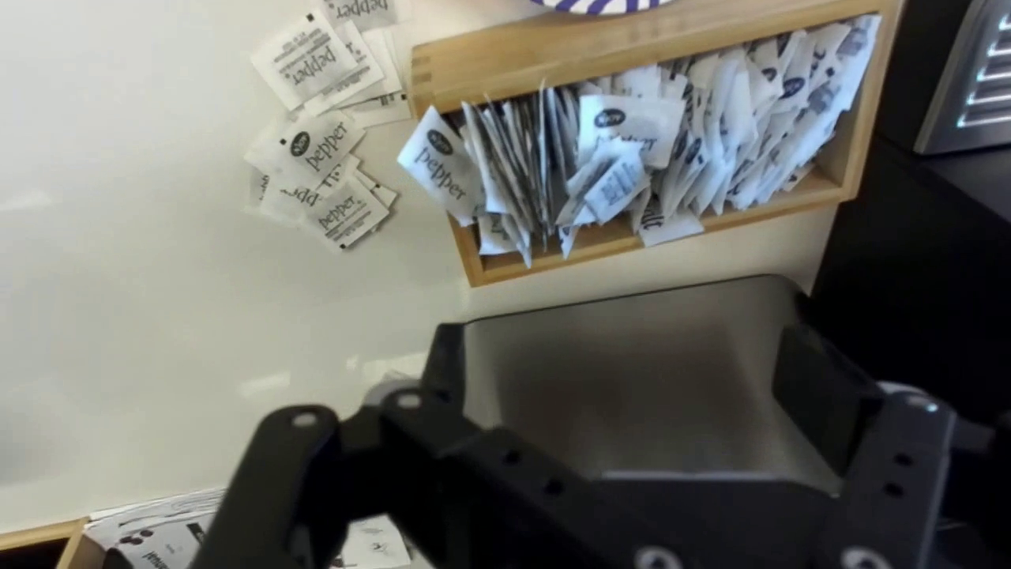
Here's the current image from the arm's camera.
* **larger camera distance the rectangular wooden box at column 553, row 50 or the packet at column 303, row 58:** The packet.
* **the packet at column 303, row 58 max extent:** 0.037m.
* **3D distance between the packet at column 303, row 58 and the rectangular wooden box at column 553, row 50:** 0.108m.
